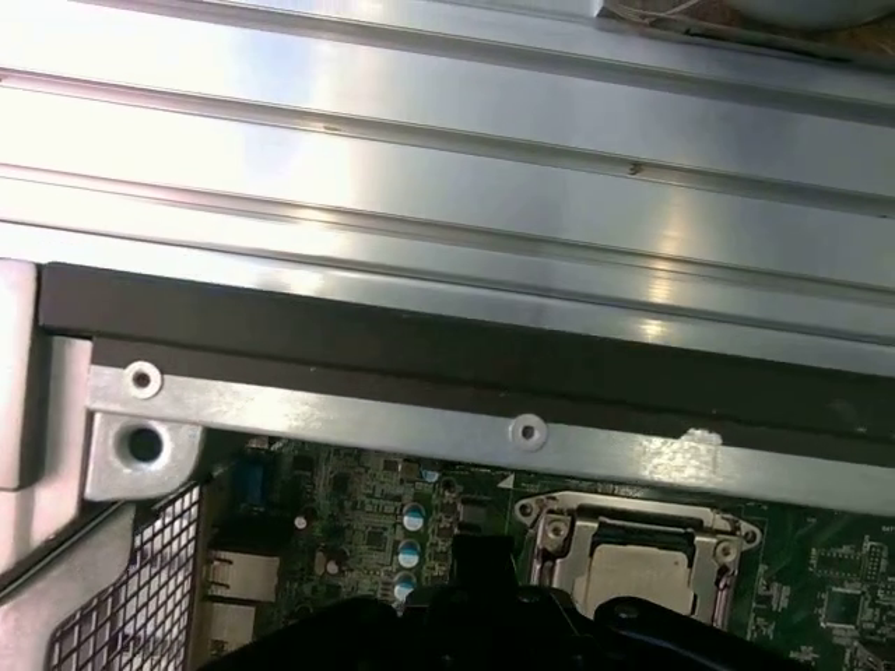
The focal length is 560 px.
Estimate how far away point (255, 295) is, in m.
0.07
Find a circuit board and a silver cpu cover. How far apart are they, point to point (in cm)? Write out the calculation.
Circuit board: pixel (365, 523), depth ≈ 22.3 cm
Silver cpu cover: pixel (597, 548), depth ≈ 21.9 cm
Gap across the image ≈ 9.3 cm
Depth gap = 22.3 - 21.9 = 0.4 cm
Distance = √(gap across the image² + depth gap²) = √(9.3² + 0.4²) = 9.3 cm
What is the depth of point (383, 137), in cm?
23.9
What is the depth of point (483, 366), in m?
0.07
